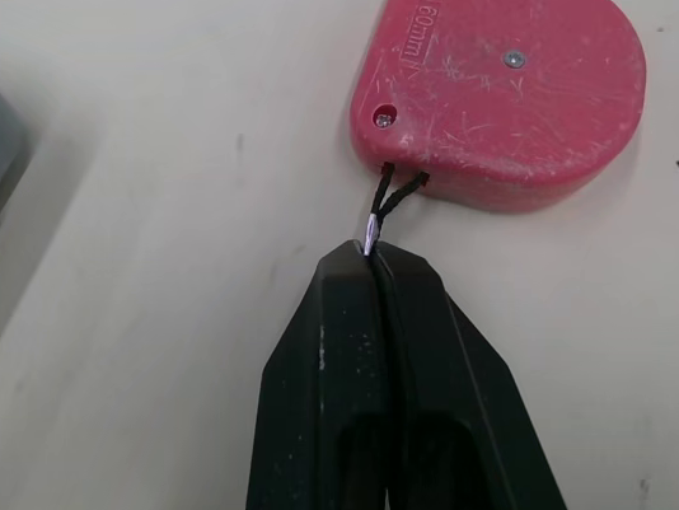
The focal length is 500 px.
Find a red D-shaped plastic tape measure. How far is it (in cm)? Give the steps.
Pixel: (499, 76)
Edges: (368, 51), (638, 120)
Span in the image = sqrt((638 - 368)**2 + (120 - 51)**2) = 279 px
Physical span ~ 5.6 cm
Depth = focal length * physical span / span in the image = 500 * 5.6 / 279 = 10.0 cm
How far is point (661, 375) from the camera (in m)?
0.096
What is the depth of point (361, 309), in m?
0.070
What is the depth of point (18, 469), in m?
0.092
